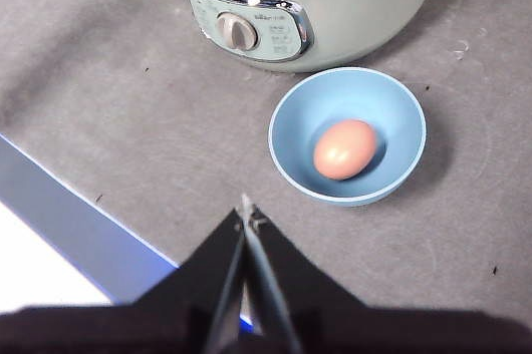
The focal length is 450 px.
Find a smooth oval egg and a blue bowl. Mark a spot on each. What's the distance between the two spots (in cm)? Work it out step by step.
Smooth oval egg: pixel (344, 149), depth ~ 36.3 cm
Blue bowl: pixel (333, 96), depth ~ 39.5 cm
Gap across the image ~ 4.5 cm
Depth gap = 39.5 - 36.3 = 3.2 cm
Total distance = sqrt(gap across the image**2 + depth gap**2) = sqrt(4.5**2 + 3.2**2) = 5.5 cm
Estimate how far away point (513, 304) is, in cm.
31.4
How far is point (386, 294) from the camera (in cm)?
33.8
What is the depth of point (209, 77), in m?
0.488
